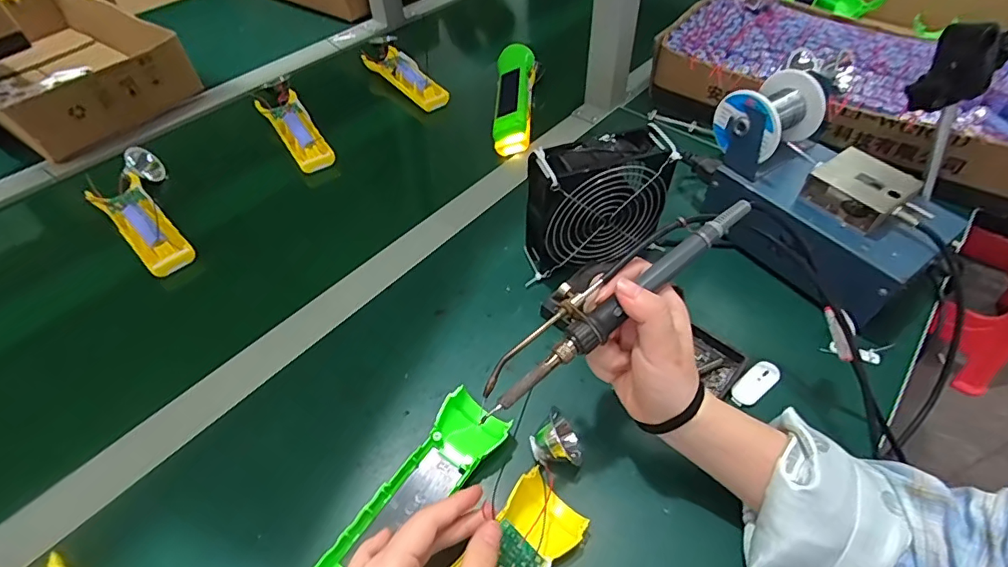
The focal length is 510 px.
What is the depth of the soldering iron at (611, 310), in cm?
31.5
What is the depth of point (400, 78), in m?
0.717
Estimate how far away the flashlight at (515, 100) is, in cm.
66.0
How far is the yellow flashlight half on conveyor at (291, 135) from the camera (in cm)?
65.0
